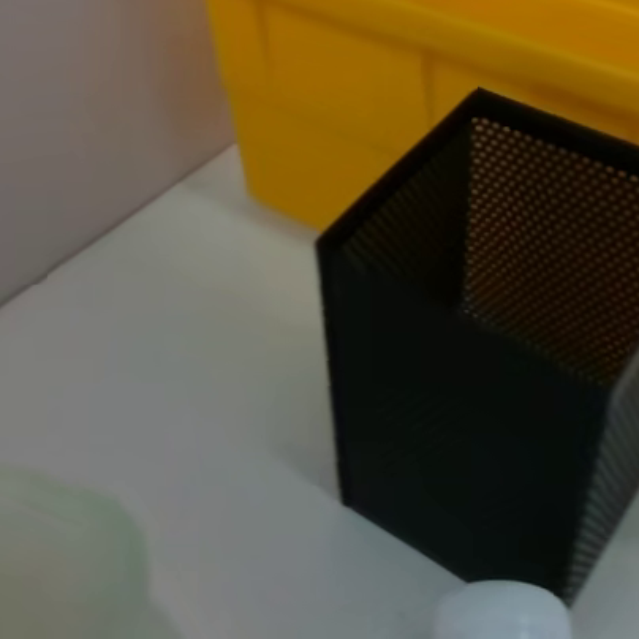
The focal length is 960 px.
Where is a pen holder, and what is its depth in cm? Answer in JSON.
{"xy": [525, 356], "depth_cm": 20.1}
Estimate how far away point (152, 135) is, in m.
0.378
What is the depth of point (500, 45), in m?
0.263
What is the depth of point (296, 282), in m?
0.371
